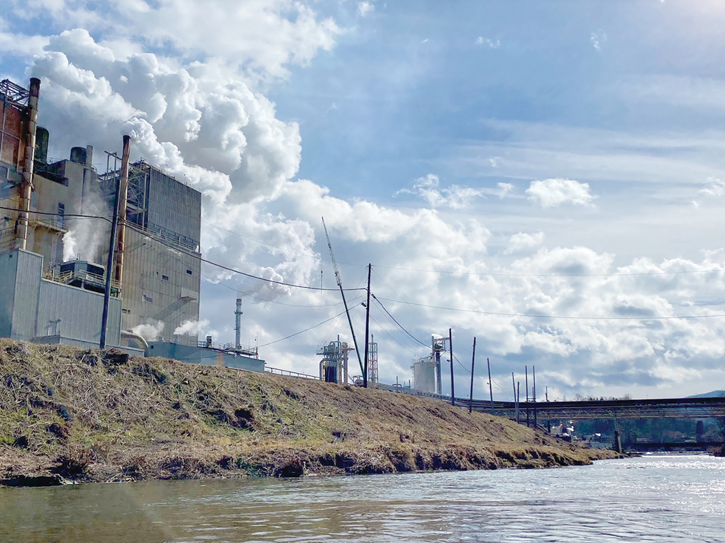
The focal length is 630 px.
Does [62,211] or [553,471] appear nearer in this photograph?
[553,471]

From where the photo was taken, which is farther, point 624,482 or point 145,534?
point 624,482

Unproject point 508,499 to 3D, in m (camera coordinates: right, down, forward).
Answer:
(4.23, 6.62, 18.31)

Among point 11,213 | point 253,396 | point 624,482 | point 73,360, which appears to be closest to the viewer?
point 624,482

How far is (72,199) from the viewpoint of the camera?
208 ft

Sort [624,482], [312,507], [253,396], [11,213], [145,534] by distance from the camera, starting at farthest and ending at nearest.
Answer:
[11,213] → [253,396] → [624,482] → [312,507] → [145,534]

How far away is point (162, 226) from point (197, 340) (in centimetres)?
1356

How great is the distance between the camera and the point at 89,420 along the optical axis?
94.3 ft

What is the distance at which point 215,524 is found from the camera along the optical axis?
12.2 metres

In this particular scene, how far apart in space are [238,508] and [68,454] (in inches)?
407

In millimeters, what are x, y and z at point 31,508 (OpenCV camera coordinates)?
(-7514, 5394, 14331)

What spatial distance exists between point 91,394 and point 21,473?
36.4 ft

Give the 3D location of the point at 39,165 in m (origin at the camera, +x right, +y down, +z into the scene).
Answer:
(-31.60, -10.40, 61.79)

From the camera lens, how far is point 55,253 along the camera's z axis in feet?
191

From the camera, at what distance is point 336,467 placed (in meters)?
29.2

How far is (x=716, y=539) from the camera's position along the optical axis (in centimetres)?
1102

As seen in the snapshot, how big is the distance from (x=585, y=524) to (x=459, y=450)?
26.2m

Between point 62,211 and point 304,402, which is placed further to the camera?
point 62,211

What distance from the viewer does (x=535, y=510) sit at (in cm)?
1533

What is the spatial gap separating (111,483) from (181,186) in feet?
194

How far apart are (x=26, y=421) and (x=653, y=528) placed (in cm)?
2384

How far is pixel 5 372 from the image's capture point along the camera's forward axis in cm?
2886

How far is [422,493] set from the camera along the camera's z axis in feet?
66.0
